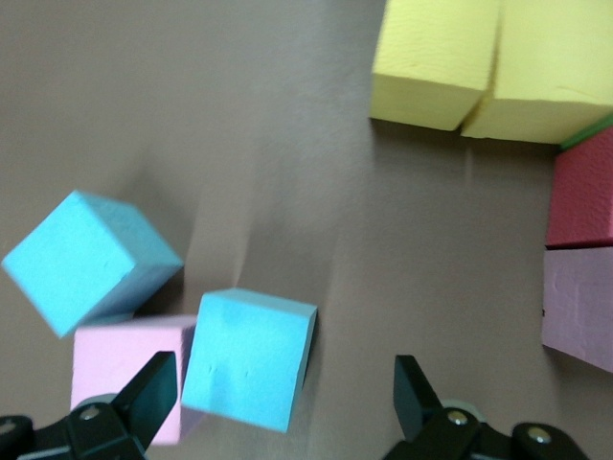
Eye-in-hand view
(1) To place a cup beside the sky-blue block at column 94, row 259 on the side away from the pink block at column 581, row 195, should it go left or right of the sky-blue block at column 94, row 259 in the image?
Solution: left
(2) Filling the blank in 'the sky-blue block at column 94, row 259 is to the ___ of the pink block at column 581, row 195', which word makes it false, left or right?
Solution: right
